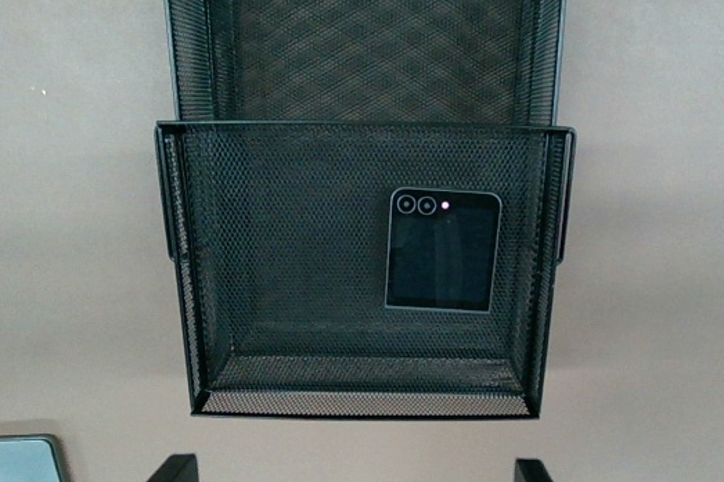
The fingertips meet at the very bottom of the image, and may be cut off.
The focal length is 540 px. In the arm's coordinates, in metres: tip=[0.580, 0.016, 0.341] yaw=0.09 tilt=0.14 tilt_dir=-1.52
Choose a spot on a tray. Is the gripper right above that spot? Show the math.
Tray: pixel (366, 385)
Where the gripper would land: (382, 245)
Offset right in the image ≈ -0.012 m
Offset up in the image ≈ -0.086 m
Image right, in the arm's axes = (cos(yaw), sin(yaw)) = (cos(0.09), sin(0.09)) = (0.996, 0.090)
Image up, in the arm's axes = (-sin(yaw), cos(yaw)) = (-0.090, 0.996)
Move = offset right * image right + offset up * image up = -0.012 * (0.996, 0.090) + (-0.086) * (-0.090, 0.996) = (-0.004, -0.087) m
Target = tip + move = (0.580, 0.016) + (-0.004, -0.087) = (0.576, -0.071) m
Length of the move = sqrt((-0.004)^2 + (-0.087)^2) = 0.087 m
Lined up (within 0.02 m)? 0.087 >= 0.02, so no
